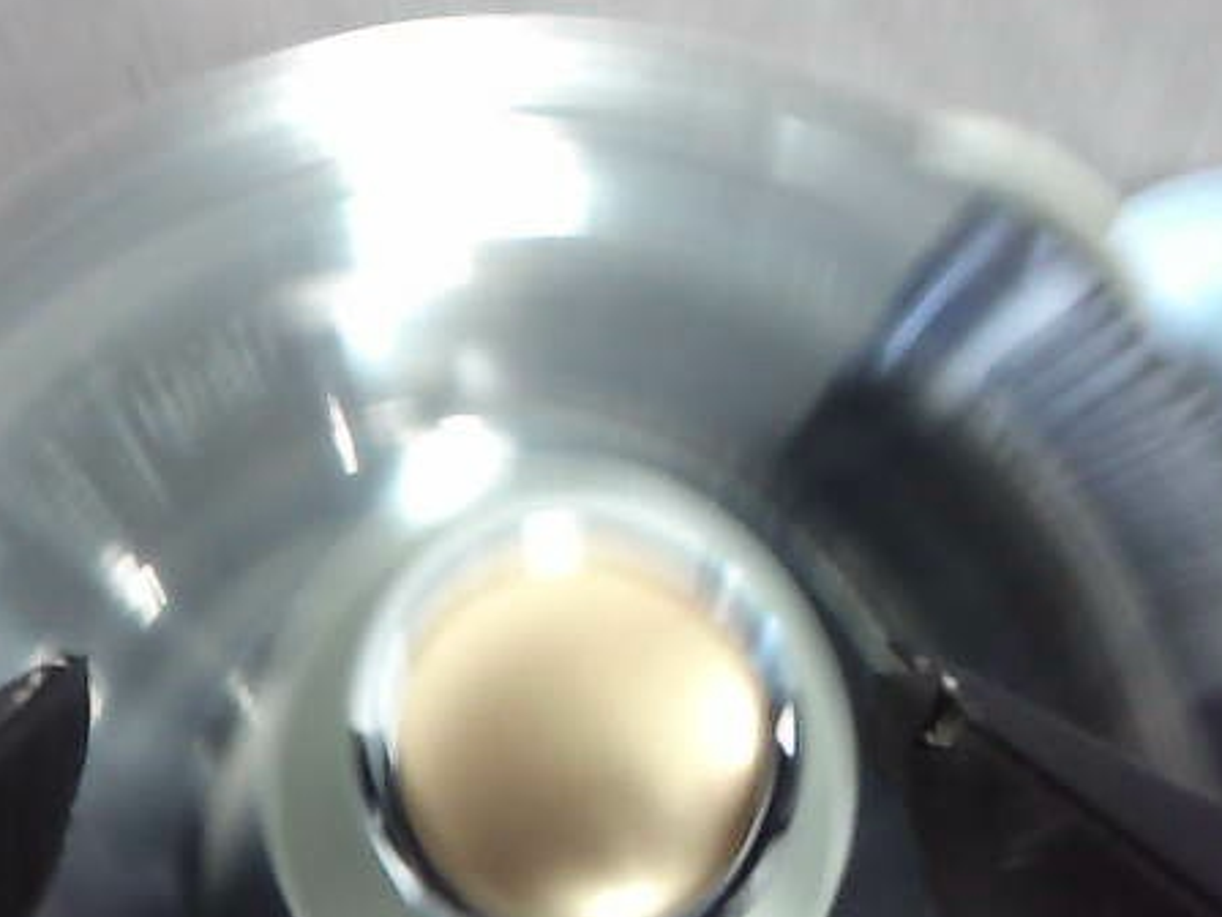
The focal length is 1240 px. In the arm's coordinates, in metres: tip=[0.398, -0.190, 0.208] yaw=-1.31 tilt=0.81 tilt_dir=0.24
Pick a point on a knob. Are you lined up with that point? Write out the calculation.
Knob: at (582, 743)
Where the gripper would land if lowered straight down: (486, 688)
Error right in the picture ≈ 0.010 m
Error up in the picture ≈ -0.006 m
Picture right, in the arm's axes = (cos(yaw), sin(yaw)) = (cos(-1.31), sin(-1.31)) = (0.258, -0.966)
Picture up, in the arm's axes = (-sin(yaw), cos(yaw)) = (0.966, 0.258)
Move = error right × picture right + error up × picture up = 0.010 × (0.258, -0.966) + (-0.006) × (0.966, 0.258) = (-0.003, -0.011) m
Goal = tip + move = (0.398, -0.190) + (-0.003, -0.011) = (0.395, -0.201) m
Distance to move = √((-0.003)² + (-0.011)²) = 0.011 m
Lined up (within 0.02 m)? 0.011 < 0.02, so yes
